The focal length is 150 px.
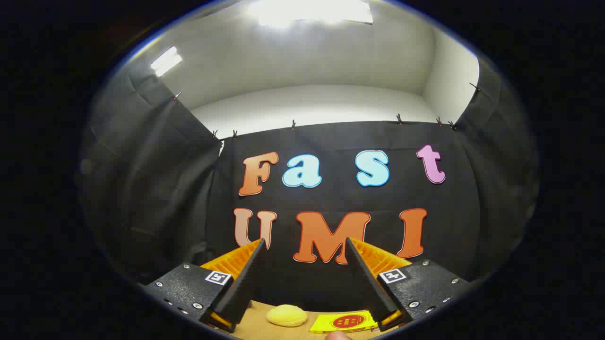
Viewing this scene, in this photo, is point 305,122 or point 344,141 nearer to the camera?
point 344,141

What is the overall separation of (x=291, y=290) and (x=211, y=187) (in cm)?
103.2

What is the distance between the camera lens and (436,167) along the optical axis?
666 millimetres

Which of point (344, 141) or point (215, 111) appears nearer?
point (344, 141)

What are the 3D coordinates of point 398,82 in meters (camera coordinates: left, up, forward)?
(-1.389, 1.625, 1.617)

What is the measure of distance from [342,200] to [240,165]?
0.800m

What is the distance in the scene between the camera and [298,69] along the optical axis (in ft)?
5.597

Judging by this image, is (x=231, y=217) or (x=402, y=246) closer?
(x=402, y=246)

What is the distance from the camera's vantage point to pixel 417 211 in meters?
0.618

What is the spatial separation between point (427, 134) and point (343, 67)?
65.34 inches

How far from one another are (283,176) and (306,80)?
1.928m

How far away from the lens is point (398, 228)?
61.7 centimetres

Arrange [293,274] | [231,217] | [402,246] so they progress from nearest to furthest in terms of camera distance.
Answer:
[402,246], [293,274], [231,217]

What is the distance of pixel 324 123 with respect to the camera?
1053 millimetres

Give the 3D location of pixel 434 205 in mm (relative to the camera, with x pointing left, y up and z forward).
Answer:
(-669, -174, 596)

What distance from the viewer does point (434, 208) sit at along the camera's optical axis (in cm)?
58.9

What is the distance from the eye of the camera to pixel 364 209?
712 mm

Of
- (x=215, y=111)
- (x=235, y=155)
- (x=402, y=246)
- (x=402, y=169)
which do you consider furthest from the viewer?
(x=215, y=111)

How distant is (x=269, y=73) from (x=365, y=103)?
1.479 metres

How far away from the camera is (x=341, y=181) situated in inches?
32.01

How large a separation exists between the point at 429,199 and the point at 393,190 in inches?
8.96

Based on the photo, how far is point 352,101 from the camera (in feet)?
5.360

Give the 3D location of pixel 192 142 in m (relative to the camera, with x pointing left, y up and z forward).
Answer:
(0.938, 0.315, 0.994)
